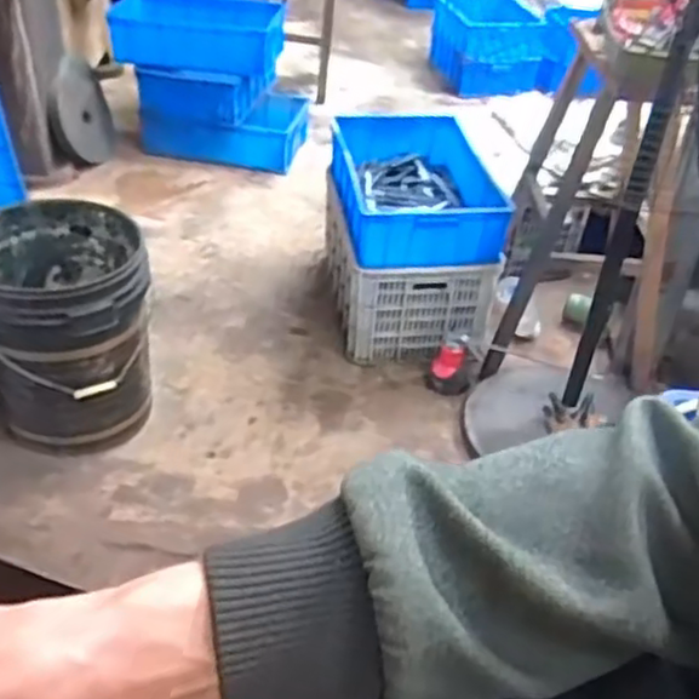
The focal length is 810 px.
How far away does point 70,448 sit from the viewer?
174.2cm

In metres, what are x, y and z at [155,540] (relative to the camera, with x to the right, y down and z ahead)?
(-0.377, 0.373, 1.571)

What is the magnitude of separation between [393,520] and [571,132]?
87.25 inches

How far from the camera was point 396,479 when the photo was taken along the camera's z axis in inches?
11.91

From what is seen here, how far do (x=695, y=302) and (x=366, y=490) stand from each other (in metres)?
2.323

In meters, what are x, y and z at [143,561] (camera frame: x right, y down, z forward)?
(-0.388, 0.400, 1.519)

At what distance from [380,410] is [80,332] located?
2.314 feet

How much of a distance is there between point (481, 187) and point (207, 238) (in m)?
0.869

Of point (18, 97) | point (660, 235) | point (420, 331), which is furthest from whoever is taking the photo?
point (18, 97)

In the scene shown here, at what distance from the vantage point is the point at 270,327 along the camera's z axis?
2216 mm

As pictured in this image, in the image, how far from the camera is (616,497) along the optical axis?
29.8 cm

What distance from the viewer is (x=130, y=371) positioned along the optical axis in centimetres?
172.9

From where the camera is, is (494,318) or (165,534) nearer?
(165,534)

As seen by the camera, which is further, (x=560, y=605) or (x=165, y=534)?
(x=165, y=534)

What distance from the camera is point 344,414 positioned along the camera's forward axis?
1.971 metres

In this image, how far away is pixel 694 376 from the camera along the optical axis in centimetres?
212.6

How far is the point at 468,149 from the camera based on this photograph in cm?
226.8

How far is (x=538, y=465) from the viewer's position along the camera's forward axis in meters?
0.318

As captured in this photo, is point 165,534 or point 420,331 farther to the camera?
point 420,331

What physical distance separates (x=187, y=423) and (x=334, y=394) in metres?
0.375

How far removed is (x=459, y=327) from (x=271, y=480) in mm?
652

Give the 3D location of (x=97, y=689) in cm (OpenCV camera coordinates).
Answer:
(-8.2, 11.0, 25.9)

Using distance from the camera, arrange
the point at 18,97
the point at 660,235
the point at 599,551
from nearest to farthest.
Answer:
the point at 599,551, the point at 660,235, the point at 18,97
